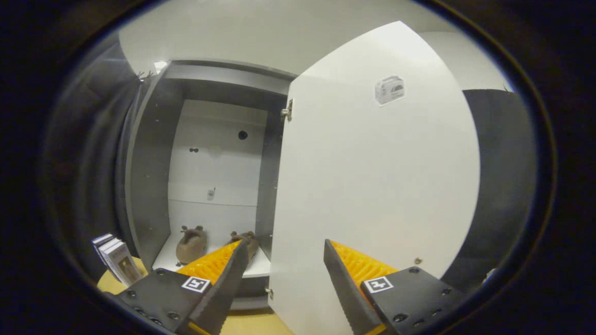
What is the distance between the camera and the white door at (370, 190)? Tell me briefly.

Maybe 17.1 centimetres.

Tell which is farther away: pixel (297, 133) or pixel (265, 214). Tell me briefly.

Pixel (265, 214) is further away.

Does the shoe cabinet at (201, 154) fall at a range of less than 40 centimetres from the camera?

no

what depth is pixel (280, 93) at
Tell me briefly.

It's 42.0 centimetres away.

Less than 68 centimetres between the lens and pixel (308, 129)?

yes

Next: pixel (161, 228) or pixel (206, 103), which is closer to the camera? Tell me briefly.

Pixel (161, 228) is closer.

Camera distance of pixel (257, 114)? Tell me briefly.

It's about 66.0 centimetres away.

